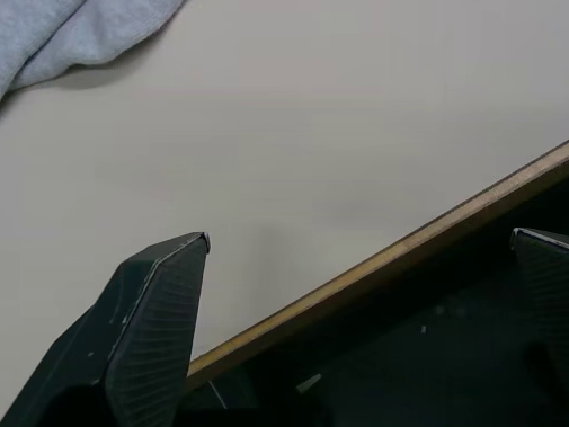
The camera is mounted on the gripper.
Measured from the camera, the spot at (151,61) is 19.4 centimetres away.
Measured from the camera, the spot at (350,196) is 14.1 centimetres away.
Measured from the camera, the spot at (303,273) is 13.7 centimetres away.
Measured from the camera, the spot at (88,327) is 6.5 centimetres away.
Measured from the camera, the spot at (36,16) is 21.0 centimetres away.
